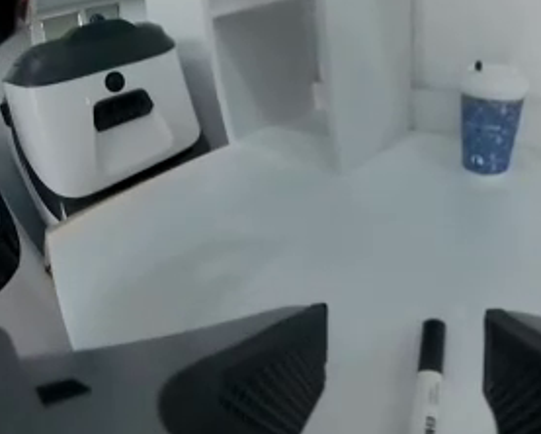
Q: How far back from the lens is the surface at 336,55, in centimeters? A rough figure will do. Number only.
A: 33
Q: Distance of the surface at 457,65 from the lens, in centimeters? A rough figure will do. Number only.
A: 38
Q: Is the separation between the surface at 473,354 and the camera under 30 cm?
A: yes
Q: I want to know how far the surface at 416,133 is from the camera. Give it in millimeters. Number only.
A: 472
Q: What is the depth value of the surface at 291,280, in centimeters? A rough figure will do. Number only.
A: 27
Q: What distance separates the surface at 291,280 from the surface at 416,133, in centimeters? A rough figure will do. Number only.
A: 37
